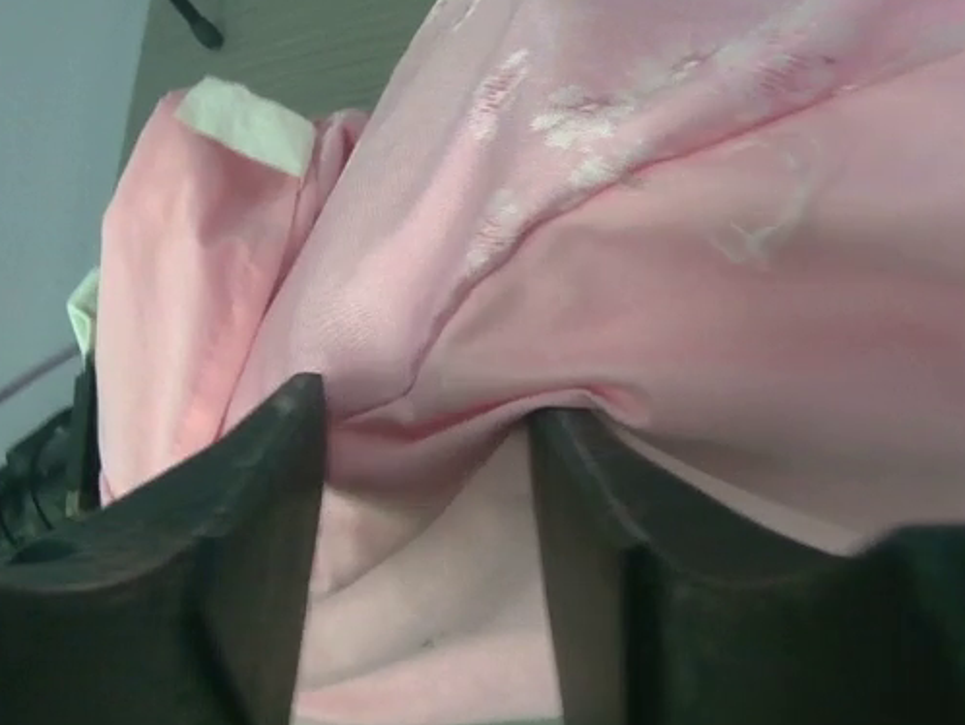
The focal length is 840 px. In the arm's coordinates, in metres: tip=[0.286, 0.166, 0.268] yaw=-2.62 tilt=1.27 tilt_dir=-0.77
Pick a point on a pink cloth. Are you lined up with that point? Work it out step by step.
Pink cloth: pixel (797, 187)
Spot straight below the gripper: (424, 401)
Gap right in the picture ≈ 0.062 m
Gap up in the picture ≈ 0.030 m
Picture right, in the arm's axes = (cos(yaw), sin(yaw)) = (cos(-2.62), sin(-2.62)) = (-0.867, -0.498)
Picture up, in the arm's axes = (-sin(yaw), cos(yaw)) = (0.498, -0.867)
Move = gap right × picture right + gap up × picture up = 0.062 × (-0.867, -0.498) + 0.030 × (0.498, -0.867) = (-0.039, -0.057) m
Goal = tip + move = (0.286, 0.166) + (-0.039, -0.057) = (0.247, 0.109) m
Length of the move = √((-0.039)² + (-0.057)²) = 0.069 m
Lined up (within 0.02 m)? 0.069 ≥ 0.02, so no
